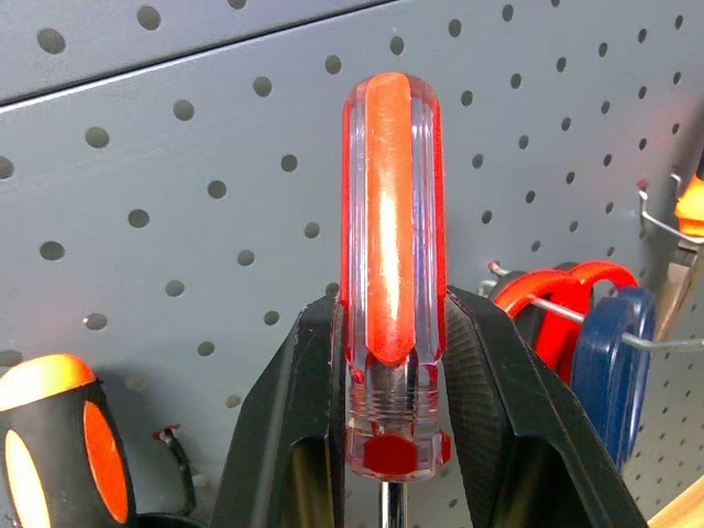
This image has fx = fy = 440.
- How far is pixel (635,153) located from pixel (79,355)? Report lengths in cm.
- 28.2 cm.
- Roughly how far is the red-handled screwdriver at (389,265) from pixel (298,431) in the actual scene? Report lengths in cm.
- 3.8 cm.
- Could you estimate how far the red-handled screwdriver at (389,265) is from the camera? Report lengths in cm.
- 8.7 cm.
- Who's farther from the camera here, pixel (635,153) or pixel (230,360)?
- Pixel (635,153).
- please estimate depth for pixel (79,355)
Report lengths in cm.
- 15.1 cm.
